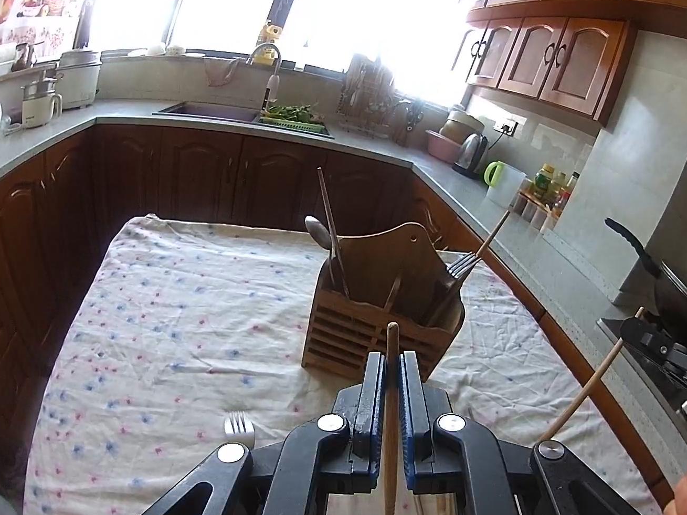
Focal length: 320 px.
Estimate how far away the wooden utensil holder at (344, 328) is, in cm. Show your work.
Actual span ~ 14.4 cm
Opposite edges: (310, 312), (447, 349)
Apparent span = sqrt((447 - 310)**2 + (349 - 312)**2) = 142 px
Depth = focal length * actual span / apparent span = 320 * 14.4 / 142 = 32.5 cm
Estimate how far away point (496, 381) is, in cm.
44.9
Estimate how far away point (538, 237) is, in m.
1.025
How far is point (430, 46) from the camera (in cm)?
165.7
